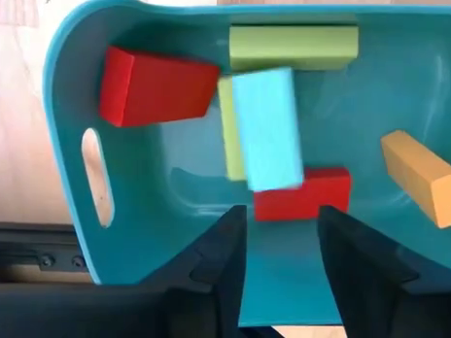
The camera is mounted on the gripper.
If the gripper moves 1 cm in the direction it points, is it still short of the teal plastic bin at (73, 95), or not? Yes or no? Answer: Yes
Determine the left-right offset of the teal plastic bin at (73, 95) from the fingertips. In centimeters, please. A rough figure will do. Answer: Left: 8 cm
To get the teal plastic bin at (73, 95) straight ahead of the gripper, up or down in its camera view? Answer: Up
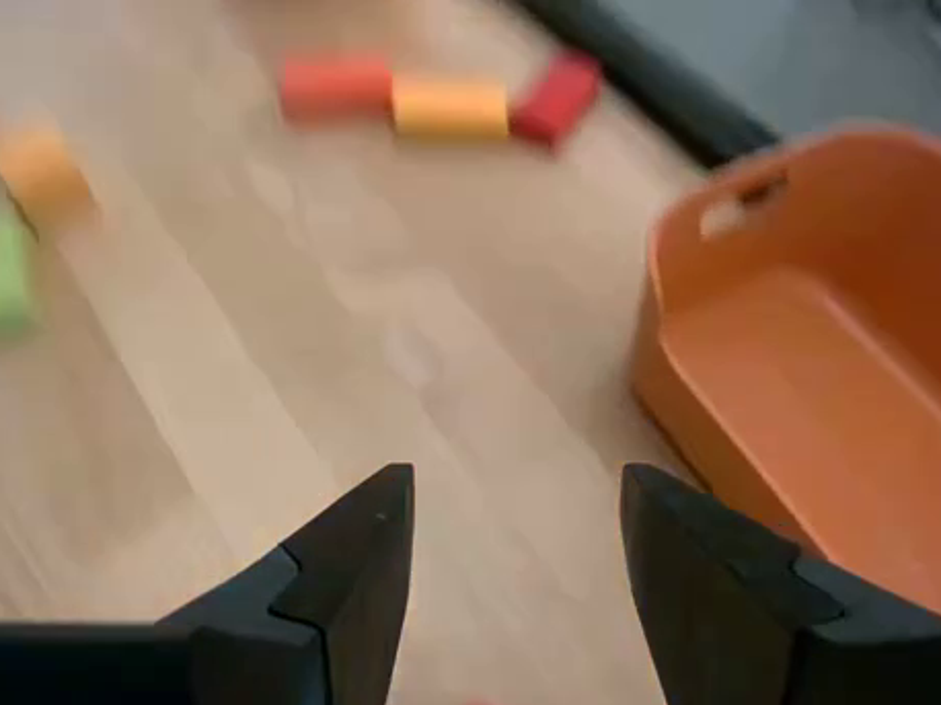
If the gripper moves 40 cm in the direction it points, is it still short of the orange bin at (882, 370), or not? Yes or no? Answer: No
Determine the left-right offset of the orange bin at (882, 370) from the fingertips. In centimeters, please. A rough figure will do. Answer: Right: 18 cm
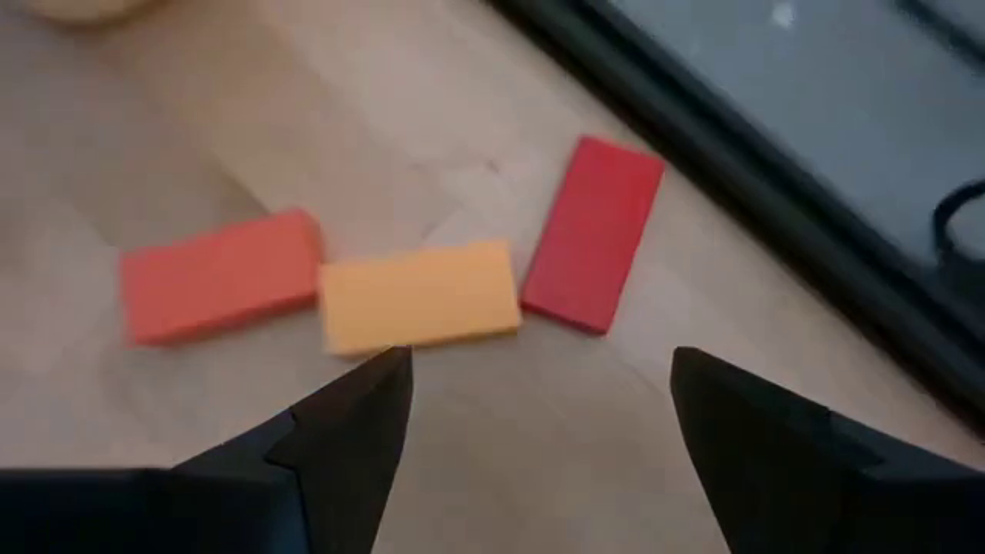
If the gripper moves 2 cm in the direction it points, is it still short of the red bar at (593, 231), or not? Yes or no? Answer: Yes
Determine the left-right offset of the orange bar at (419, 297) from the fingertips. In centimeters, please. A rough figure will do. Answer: Left: 3 cm
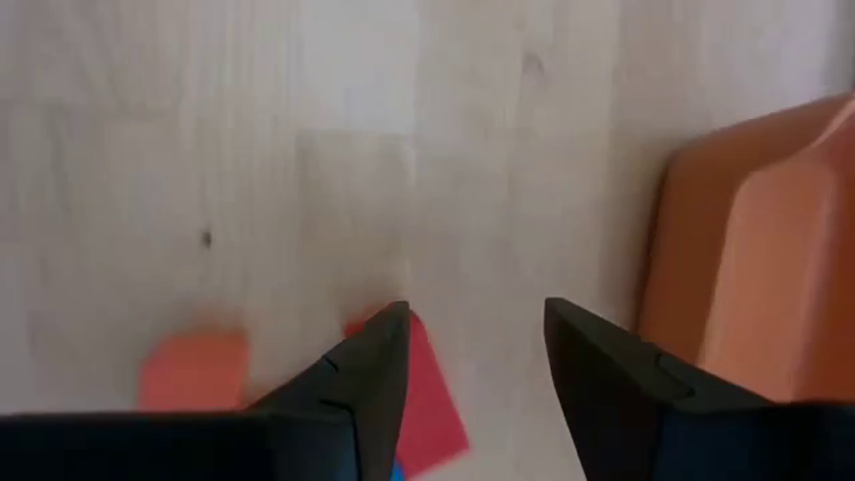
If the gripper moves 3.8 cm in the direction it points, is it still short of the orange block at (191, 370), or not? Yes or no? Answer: No
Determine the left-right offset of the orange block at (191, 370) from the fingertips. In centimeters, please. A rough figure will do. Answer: Left: 9 cm
